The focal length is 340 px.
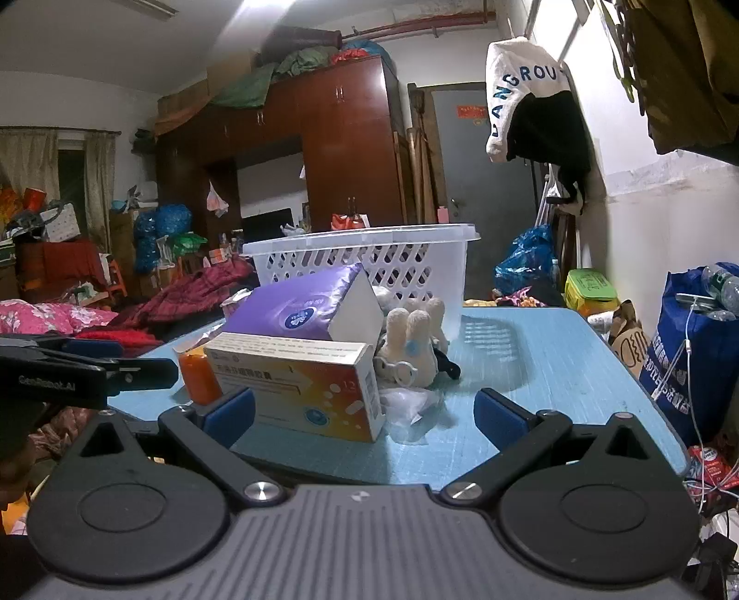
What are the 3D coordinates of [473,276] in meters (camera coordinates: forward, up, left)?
(2.786, 0.269, -0.892)

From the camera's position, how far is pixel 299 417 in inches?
8.83

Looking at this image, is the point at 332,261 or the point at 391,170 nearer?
the point at 332,261

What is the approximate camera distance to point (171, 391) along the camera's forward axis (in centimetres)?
31.2

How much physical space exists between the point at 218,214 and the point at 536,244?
2953mm

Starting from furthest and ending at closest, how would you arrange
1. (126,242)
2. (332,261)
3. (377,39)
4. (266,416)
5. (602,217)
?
(126,242) → (377,39) → (602,217) → (332,261) → (266,416)

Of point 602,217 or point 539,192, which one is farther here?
point 539,192

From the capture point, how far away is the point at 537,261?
1.547 metres

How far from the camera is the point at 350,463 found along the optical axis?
19.7 cm

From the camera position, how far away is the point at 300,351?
0.204 meters

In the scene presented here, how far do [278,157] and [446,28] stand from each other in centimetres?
213.7

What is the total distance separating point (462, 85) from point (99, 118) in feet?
12.879

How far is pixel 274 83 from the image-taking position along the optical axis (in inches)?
100.07

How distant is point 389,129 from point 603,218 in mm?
1828

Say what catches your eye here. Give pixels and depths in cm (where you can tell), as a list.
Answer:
- medicine box [300, 383]: 20.6 cm
- plush rabbit [411, 346]: 26.2 cm
- crumpled clear wrapper [407, 406]
- tissue pack [300, 309]: 24.6 cm
- basket [365, 263]

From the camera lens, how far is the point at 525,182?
8.204 ft

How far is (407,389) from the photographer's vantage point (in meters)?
0.246

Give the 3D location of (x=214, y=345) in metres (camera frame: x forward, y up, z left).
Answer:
(0.228, -0.026, 0.108)
